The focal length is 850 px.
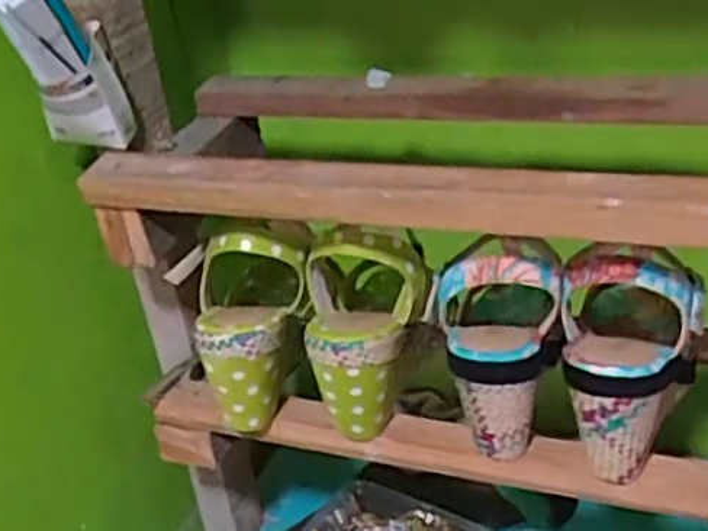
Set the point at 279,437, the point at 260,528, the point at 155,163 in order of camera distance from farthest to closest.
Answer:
the point at 260,528
the point at 279,437
the point at 155,163

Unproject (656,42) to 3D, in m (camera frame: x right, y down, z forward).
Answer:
(0.248, -0.183, 0.700)

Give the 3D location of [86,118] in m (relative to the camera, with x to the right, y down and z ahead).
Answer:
(-0.183, -0.101, 0.576)

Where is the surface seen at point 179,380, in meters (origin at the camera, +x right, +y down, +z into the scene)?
(-0.140, 0.093, 0.678)

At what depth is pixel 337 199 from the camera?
0.497 metres

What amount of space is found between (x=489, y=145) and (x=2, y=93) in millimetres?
426

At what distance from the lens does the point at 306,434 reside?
0.618 meters

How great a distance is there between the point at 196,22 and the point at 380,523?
20.74 inches

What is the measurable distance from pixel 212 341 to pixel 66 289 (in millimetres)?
189

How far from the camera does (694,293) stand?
0.501 meters

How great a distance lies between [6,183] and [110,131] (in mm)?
120

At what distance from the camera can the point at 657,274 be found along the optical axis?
0.484 m

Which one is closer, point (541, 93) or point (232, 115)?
point (541, 93)

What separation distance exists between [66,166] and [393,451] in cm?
33.1

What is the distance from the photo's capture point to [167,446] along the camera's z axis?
2.208 ft

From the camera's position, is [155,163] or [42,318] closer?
[155,163]

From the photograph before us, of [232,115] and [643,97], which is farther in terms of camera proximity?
[232,115]

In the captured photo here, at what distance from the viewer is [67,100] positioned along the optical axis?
0.563 meters

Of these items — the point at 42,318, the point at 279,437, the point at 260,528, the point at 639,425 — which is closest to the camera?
the point at 639,425

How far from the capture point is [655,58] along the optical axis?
0.729 metres

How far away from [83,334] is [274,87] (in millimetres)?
258

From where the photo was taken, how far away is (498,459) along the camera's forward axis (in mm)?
560

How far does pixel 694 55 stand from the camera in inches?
28.06
